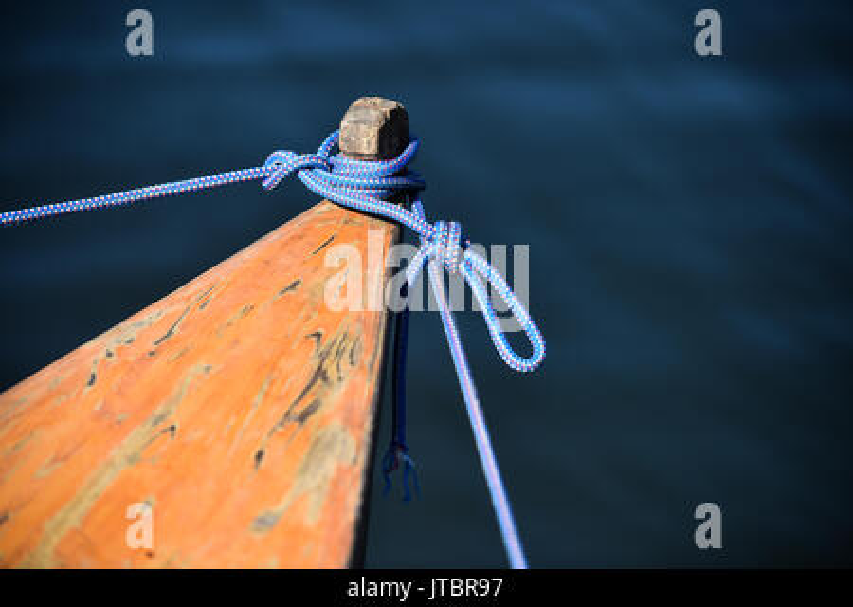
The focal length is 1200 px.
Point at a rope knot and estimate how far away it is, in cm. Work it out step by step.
Position in the image: (448, 245)
Edges: (446, 222), (452, 272)
Size in pixels = sqrt((452 - 446)^2 + (272 - 222)^2) = 50 px
Real size: about 3.2 cm
Distance = focal length * real size / size in pixels = 1200 * 3.2 / 50 = 76.8 cm
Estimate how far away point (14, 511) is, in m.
0.626
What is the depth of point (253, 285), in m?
0.742
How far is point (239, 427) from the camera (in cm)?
65.4
